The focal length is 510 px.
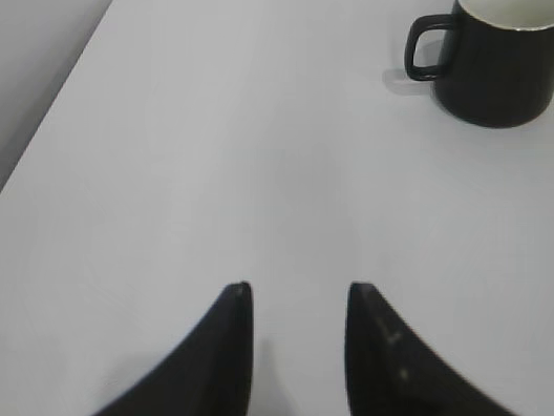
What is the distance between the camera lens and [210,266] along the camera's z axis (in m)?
0.34

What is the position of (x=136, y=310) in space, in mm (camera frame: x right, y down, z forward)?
(-85, 62, 321)

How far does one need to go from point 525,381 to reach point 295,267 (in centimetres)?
14.1

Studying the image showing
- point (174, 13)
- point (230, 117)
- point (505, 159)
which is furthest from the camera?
point (174, 13)

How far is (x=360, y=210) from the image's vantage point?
13.96 inches

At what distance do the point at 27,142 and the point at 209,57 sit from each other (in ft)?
0.63

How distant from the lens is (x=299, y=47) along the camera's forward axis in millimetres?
484

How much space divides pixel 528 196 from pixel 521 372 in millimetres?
126

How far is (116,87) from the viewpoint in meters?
0.47

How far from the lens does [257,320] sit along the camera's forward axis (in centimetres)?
31.0

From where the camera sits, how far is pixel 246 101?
440 mm

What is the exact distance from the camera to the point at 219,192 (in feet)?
1.23

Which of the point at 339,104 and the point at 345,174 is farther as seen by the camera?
the point at 339,104

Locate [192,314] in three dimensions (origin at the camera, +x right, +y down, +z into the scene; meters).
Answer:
(-0.051, 0.064, 0.316)

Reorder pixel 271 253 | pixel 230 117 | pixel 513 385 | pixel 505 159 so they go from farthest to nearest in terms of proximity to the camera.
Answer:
pixel 230 117 > pixel 505 159 > pixel 271 253 > pixel 513 385

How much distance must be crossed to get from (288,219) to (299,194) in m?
0.02

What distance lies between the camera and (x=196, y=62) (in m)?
0.48

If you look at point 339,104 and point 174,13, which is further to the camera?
point 174,13

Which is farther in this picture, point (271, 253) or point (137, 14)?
point (137, 14)

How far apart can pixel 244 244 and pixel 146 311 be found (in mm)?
74

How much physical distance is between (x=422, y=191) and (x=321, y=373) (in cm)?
14.7

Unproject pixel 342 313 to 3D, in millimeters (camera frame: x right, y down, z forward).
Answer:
(39, 62, 308)

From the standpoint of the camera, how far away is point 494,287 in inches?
12.20
